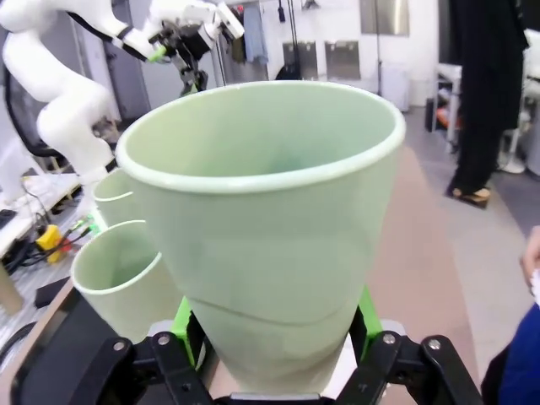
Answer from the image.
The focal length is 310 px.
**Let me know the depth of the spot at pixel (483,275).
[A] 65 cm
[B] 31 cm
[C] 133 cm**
C

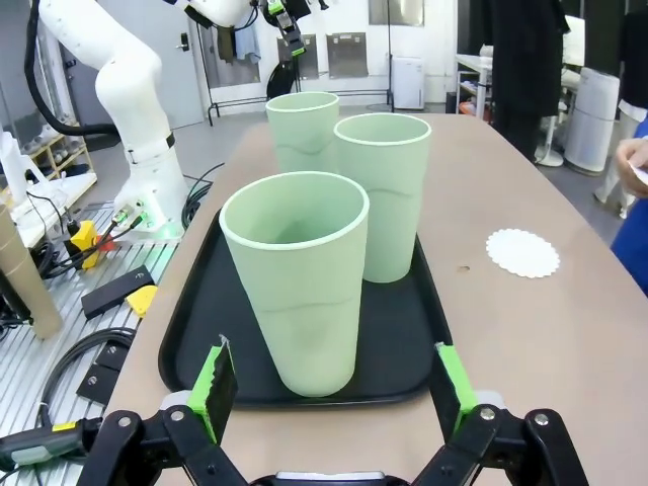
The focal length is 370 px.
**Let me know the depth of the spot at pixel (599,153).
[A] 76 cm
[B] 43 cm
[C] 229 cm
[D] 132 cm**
C

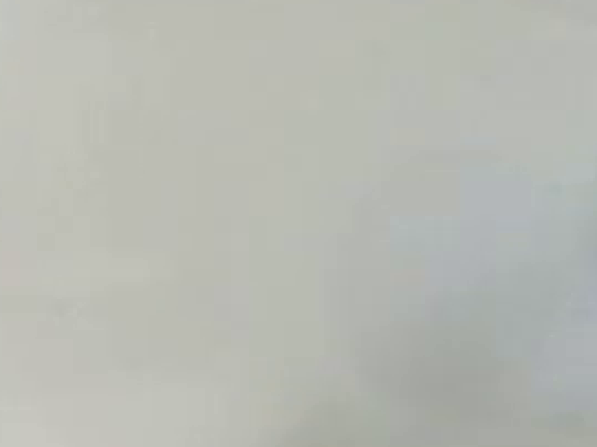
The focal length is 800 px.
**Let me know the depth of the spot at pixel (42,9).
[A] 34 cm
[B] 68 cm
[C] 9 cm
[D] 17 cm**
A

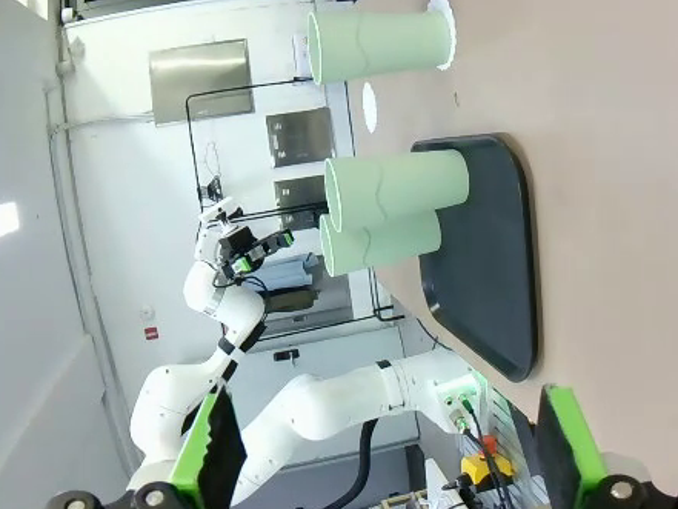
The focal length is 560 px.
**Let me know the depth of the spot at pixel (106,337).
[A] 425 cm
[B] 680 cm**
A

